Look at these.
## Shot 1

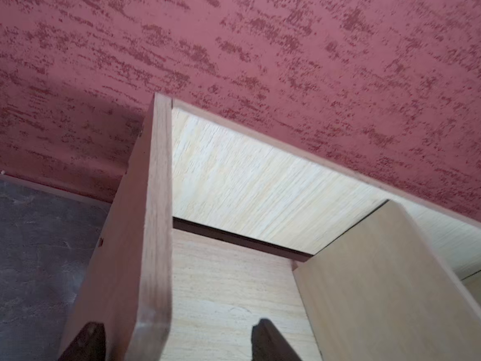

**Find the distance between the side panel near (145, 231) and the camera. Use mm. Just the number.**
91

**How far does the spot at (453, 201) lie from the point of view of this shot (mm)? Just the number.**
733

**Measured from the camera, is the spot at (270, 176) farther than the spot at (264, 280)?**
No.

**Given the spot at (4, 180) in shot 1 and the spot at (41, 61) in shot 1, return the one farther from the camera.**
spot at (4, 180) in shot 1

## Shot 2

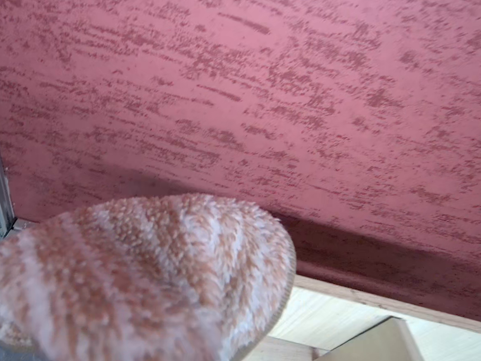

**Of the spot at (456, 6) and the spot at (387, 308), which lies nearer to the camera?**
spot at (387, 308)

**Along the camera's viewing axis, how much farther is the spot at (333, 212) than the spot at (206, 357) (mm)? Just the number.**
497

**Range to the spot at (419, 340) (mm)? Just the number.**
286

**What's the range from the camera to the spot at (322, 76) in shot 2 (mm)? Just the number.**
388

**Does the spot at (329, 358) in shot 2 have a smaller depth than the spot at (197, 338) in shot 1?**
No.

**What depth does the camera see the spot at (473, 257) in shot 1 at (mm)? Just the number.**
334

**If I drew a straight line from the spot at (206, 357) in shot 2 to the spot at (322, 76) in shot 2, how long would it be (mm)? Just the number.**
380

